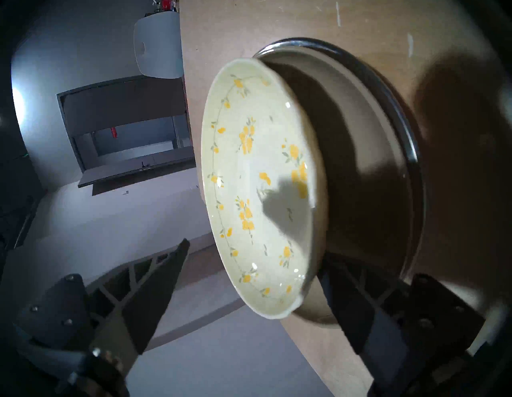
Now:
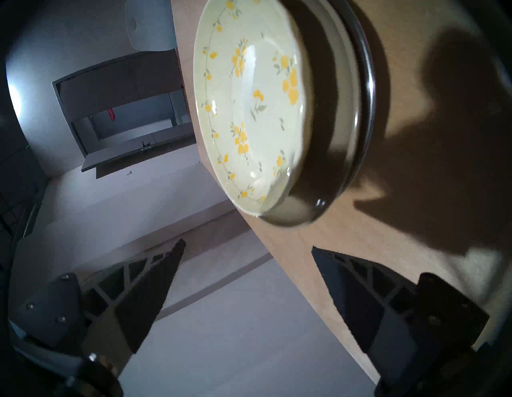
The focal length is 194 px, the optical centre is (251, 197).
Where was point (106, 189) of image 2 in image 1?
[101, 207]
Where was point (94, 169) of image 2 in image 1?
[91, 186]
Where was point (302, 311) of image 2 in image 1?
[297, 349]
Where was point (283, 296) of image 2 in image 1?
[277, 334]
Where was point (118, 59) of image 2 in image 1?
[124, 79]
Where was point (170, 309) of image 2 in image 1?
[158, 339]
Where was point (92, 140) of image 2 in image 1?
[91, 155]
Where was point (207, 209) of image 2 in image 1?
[202, 236]
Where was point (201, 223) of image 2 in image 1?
[195, 250]
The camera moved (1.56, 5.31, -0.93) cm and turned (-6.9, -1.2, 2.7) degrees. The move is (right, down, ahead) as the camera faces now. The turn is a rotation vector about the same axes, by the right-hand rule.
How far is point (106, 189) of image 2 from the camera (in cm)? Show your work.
In image 1: (101, 207)
Lens distortion: too large to triangulate
Depth by eye ≈ 258.4 cm
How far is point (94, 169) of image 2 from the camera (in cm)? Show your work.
In image 1: (91, 186)
Lens distortion: too large to triangulate
Depth by eye ≈ 305.5 cm
